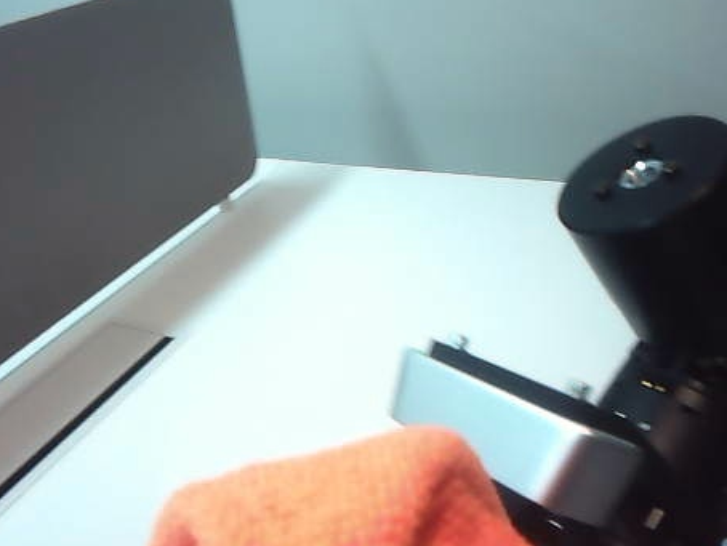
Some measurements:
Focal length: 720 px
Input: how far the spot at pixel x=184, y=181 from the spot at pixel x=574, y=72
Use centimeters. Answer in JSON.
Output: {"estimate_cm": 63.6}
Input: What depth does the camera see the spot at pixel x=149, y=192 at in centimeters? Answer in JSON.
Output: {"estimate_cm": 92.9}
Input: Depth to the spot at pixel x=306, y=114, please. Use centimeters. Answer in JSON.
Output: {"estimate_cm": 141.4}
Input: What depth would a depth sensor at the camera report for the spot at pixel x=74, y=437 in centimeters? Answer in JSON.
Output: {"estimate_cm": 69.1}
